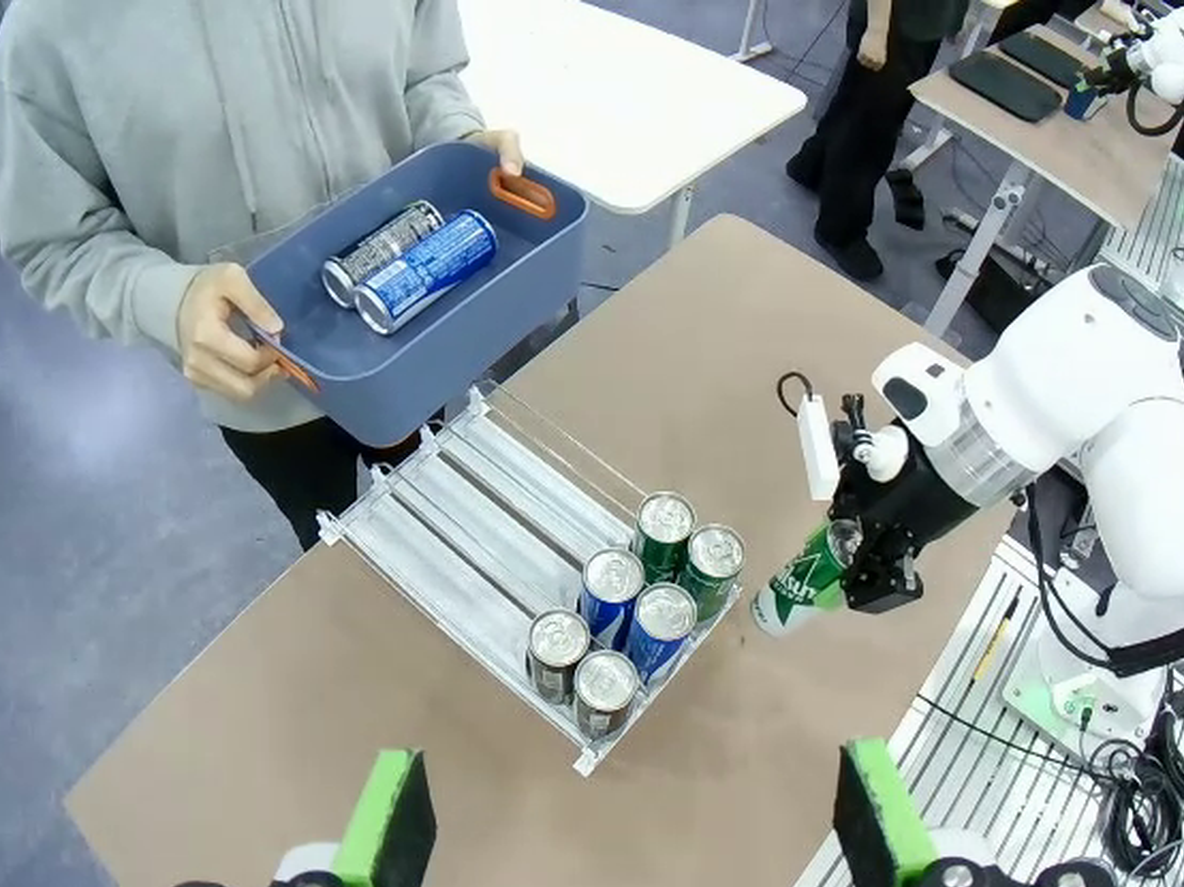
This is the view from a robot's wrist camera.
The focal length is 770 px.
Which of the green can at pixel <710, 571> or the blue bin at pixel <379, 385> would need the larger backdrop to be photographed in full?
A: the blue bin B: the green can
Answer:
A
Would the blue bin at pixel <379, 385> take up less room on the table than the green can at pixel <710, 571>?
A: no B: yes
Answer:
A
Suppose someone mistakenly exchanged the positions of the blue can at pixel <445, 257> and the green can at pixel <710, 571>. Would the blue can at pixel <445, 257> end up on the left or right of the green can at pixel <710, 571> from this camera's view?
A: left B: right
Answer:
B
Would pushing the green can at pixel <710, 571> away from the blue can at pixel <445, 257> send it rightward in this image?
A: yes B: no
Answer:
A
